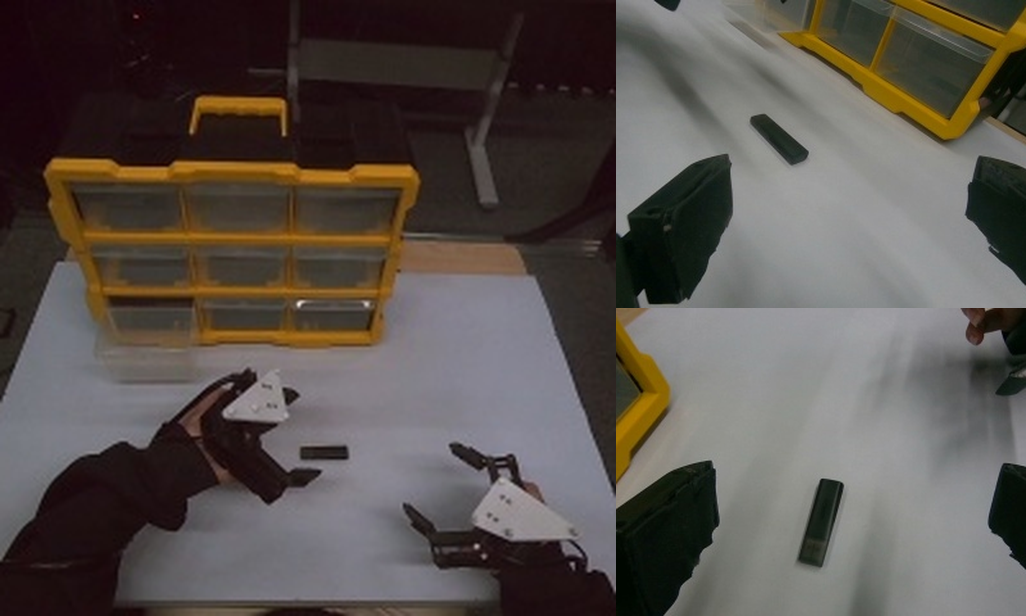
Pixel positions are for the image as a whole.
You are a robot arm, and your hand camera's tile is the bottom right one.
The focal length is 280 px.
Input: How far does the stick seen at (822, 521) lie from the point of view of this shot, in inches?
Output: Roughly 7.4 inches.
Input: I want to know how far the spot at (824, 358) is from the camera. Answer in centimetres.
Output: Roughly 31.0 centimetres.
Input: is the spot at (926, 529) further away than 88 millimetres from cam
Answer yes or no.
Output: Yes.
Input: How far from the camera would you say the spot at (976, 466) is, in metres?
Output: Roughly 0.218 metres.
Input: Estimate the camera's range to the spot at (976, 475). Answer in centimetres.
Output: Roughly 21.3 centimetres.
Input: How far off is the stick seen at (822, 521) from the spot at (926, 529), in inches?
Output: Roughly 2.8 inches.
